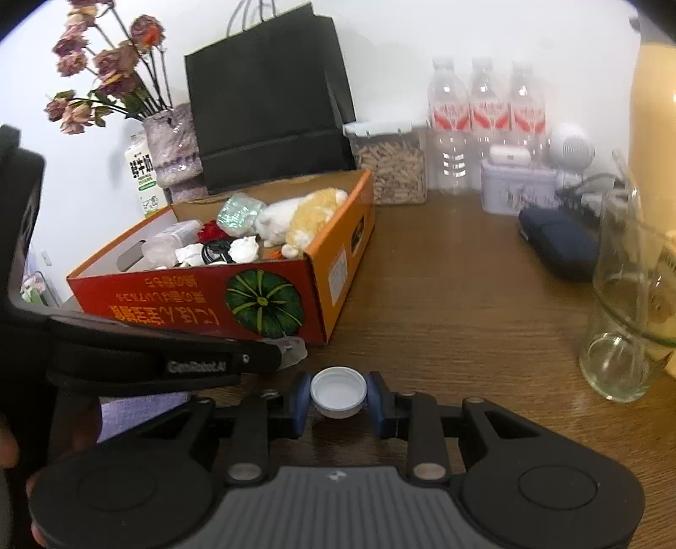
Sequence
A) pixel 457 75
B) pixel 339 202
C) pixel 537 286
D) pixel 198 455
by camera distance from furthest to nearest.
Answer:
pixel 457 75 → pixel 339 202 → pixel 537 286 → pixel 198 455

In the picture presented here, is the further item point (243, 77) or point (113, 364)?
point (243, 77)

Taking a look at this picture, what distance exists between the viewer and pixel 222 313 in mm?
223

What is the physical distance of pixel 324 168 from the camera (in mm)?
424

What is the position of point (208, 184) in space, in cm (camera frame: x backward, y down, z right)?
(-49.0, -21.2, -23.1)

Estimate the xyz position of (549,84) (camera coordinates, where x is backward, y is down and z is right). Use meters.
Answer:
(-0.321, -0.352, 0.334)

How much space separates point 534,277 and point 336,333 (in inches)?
7.19

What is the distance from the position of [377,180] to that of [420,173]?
63mm

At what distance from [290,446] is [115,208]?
952 millimetres

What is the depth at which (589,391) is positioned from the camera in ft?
0.460

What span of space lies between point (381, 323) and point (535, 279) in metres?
0.148

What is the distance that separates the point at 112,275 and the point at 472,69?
21.27 inches

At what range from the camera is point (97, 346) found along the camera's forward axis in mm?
68

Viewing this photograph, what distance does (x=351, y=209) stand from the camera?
256mm

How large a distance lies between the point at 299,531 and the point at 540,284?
0.268 metres

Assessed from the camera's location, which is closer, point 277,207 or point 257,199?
point 277,207

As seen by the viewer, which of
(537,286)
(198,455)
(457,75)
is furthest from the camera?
(457,75)

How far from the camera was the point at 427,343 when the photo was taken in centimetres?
20.4

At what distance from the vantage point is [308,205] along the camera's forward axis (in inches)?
12.40

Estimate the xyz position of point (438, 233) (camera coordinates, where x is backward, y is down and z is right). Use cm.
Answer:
(-34.0, -8.2, 11.3)

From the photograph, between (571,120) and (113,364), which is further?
(571,120)

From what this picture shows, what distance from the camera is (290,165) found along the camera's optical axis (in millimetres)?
436

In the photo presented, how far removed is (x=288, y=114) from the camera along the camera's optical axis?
0.386 m
